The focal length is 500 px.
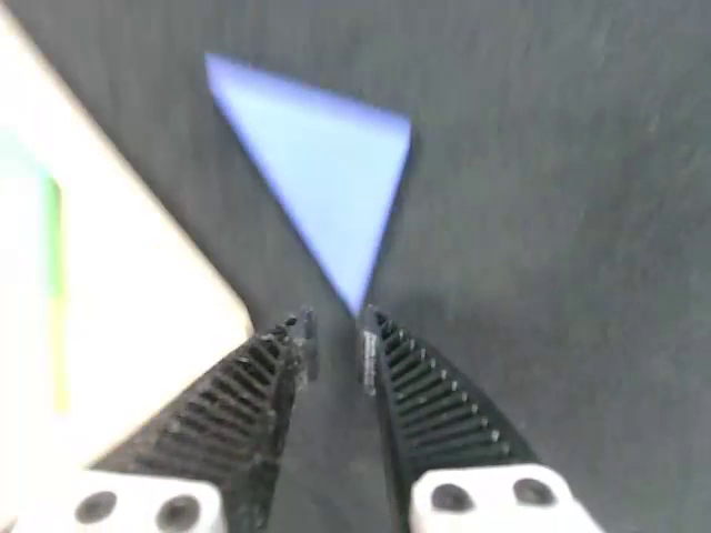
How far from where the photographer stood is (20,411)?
0.461 feet

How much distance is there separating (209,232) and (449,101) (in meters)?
0.074

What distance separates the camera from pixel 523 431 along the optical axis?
0.179 m

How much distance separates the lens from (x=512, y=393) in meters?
0.172

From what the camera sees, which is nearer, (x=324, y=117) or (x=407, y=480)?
(x=407, y=480)

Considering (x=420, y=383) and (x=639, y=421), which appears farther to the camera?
(x=639, y=421)

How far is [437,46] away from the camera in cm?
13.0

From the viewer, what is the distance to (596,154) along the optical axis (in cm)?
14.7

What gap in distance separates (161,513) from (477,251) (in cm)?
11.0

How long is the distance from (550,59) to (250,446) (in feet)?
0.397

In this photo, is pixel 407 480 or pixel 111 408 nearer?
pixel 407 480

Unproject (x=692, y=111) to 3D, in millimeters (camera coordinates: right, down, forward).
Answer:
(100, -43, 146)

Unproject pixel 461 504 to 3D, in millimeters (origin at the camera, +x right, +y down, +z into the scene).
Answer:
(17, 37, 76)

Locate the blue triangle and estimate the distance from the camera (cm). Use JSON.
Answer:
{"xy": [322, 156], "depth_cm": 13.5}

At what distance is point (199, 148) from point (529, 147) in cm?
9.0

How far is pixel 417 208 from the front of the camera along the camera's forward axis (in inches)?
5.68

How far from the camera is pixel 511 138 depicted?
141 mm

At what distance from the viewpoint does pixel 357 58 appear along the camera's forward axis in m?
0.128
